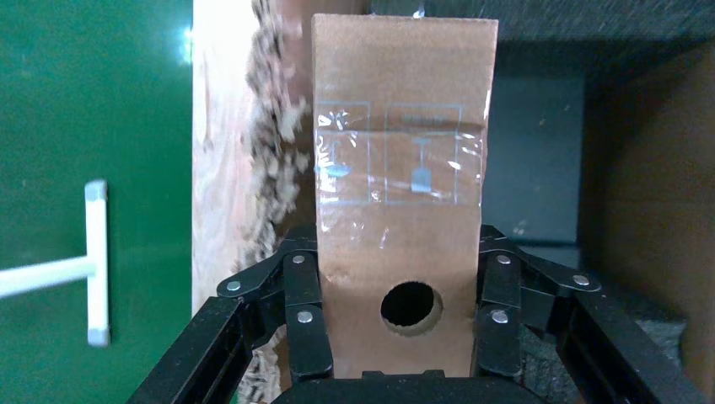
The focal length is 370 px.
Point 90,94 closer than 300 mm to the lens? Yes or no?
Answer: No
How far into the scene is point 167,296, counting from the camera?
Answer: Approx. 42.9 cm
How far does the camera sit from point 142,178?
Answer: Approx. 41.7 cm
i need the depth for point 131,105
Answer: Approx. 40.7 cm
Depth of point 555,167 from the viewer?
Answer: Approx. 39.6 cm
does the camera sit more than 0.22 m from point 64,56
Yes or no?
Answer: Yes
